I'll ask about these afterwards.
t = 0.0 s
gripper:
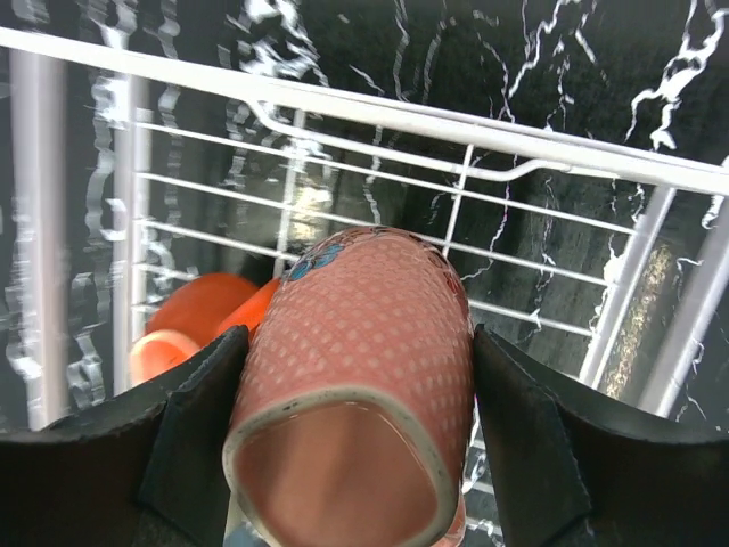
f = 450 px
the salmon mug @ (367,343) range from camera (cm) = 10.4
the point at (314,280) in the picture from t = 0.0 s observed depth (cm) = 13.1
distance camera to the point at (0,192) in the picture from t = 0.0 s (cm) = 31.4
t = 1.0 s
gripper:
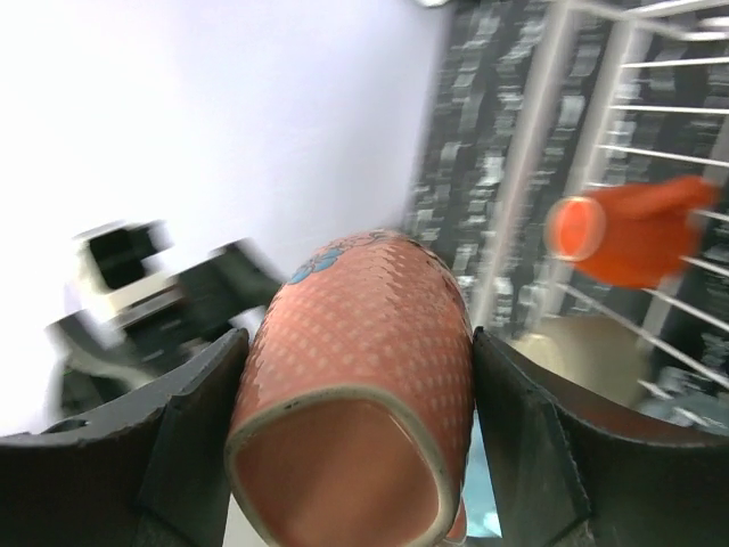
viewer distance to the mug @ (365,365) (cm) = 9.9
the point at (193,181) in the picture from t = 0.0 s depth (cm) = 28.4
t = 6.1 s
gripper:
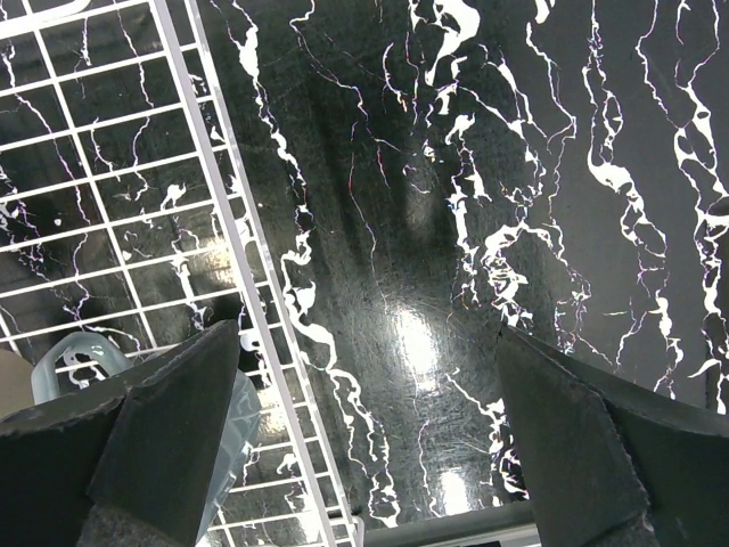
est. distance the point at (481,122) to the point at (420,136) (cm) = 3.8
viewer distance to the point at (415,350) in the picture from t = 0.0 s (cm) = 10.8
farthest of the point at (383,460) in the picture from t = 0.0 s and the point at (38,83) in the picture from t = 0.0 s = point at (38,83) in the picture from t = 0.0 s
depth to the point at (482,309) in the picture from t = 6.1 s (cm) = 30.7
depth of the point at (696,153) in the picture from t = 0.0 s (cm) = 22.6
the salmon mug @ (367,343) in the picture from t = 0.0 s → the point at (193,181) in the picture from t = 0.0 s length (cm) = 22.5
